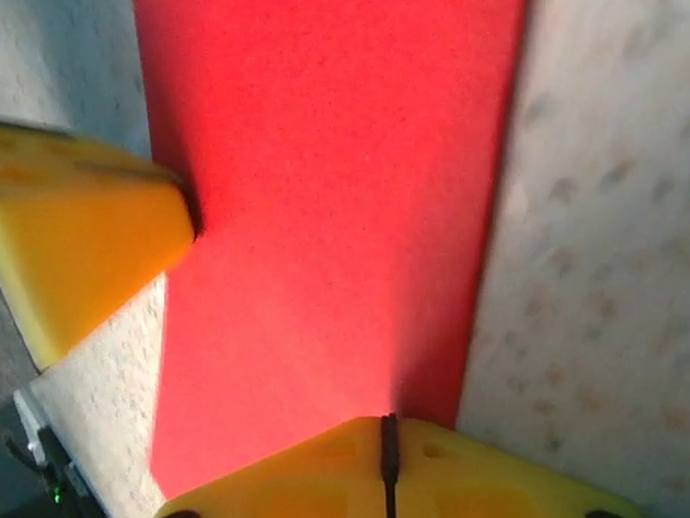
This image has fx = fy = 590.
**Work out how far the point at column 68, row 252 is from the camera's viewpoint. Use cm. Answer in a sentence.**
The point at column 68, row 252 has a depth from the camera of 10.9 cm.

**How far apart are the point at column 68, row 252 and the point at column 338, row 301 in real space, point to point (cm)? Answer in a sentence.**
Taking depth into account, the point at column 68, row 252 and the point at column 338, row 301 are 5.1 cm apart.

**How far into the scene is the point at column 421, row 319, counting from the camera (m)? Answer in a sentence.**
Along the camera's viewing axis, the point at column 421, row 319 is 0.081 m out.

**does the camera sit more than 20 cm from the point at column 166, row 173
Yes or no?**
No

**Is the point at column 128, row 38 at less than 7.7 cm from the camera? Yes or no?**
No

